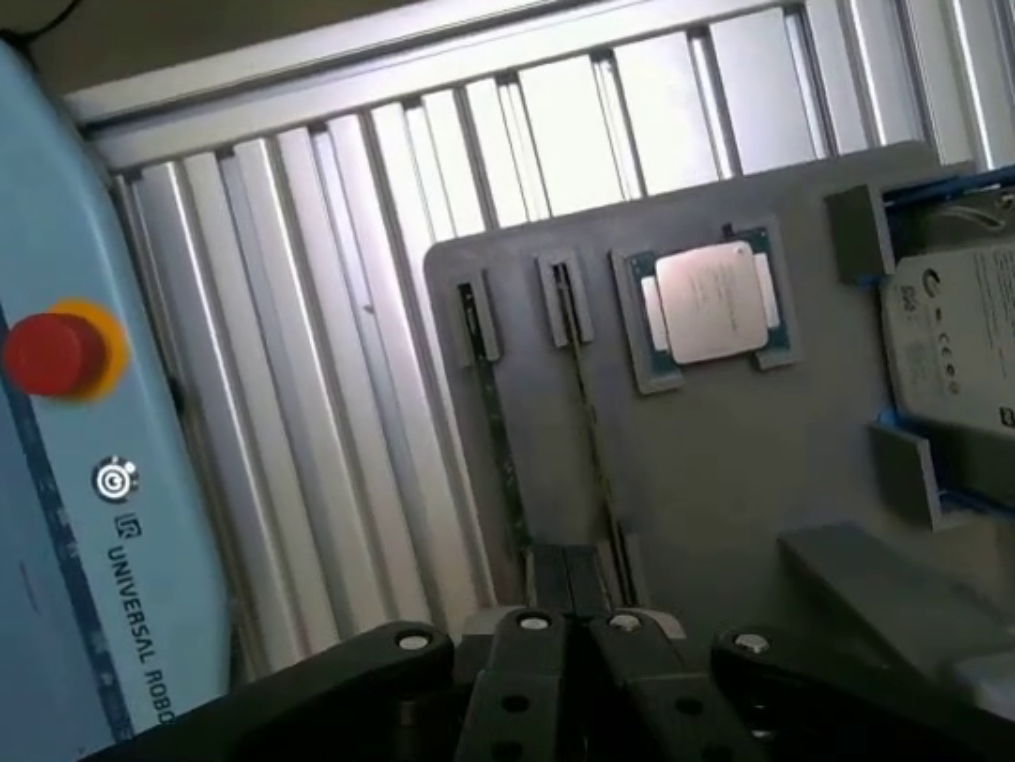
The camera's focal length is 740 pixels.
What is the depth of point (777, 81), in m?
0.30
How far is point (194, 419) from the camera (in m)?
0.31
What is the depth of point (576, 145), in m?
0.30
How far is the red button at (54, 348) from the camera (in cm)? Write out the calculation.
Physical span: about 2.7 cm
Edge pixels: (54, 314), (54, 395)
Apparent span = 395 - 314 = 81 px
Depth = focal length * physical span / apparent span = 740 * 2.7 / 81 = 24.7 cm
